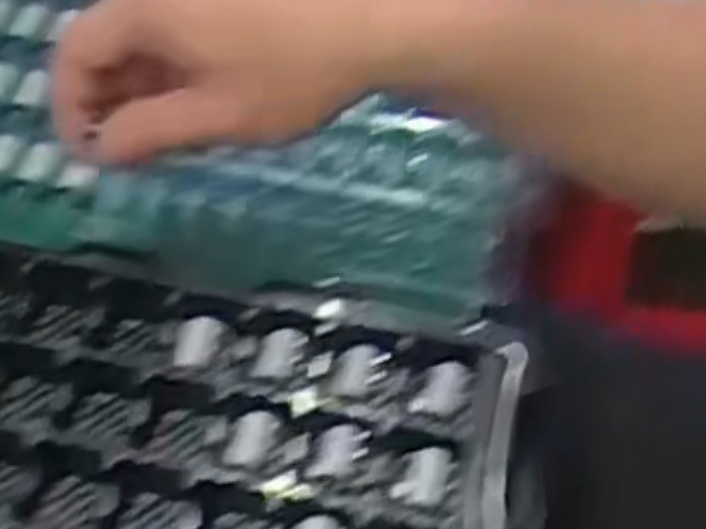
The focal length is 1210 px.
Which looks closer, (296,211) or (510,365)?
(510,365)

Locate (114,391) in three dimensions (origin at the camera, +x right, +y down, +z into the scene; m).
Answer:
(-0.096, 0.051, 0.484)

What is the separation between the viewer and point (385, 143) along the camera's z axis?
0.56m

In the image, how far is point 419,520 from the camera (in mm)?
439

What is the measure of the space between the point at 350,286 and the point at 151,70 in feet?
0.40

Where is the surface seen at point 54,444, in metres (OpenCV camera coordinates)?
(-0.115, 0.070, 0.464)

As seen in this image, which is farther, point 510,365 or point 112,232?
point 112,232

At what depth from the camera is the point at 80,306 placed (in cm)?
50.1

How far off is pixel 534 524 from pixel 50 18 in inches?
13.78

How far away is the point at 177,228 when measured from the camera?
1.735ft

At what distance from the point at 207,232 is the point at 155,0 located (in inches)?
4.51

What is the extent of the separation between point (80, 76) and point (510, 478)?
0.23 meters

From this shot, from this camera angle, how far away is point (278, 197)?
54.2 centimetres

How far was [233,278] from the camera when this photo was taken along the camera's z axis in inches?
19.99

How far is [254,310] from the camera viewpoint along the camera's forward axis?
1.615 ft

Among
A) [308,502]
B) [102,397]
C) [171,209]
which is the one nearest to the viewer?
[308,502]

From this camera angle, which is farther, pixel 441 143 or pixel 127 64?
pixel 441 143

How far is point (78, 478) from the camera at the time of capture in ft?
1.55

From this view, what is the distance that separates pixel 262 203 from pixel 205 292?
0.223 feet

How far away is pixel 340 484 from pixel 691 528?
0.18 m

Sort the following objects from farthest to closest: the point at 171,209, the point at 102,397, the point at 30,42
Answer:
1. the point at 30,42
2. the point at 171,209
3. the point at 102,397

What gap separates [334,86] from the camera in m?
0.44

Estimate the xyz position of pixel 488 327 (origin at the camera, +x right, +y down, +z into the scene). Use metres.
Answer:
(0.054, 0.025, 0.484)
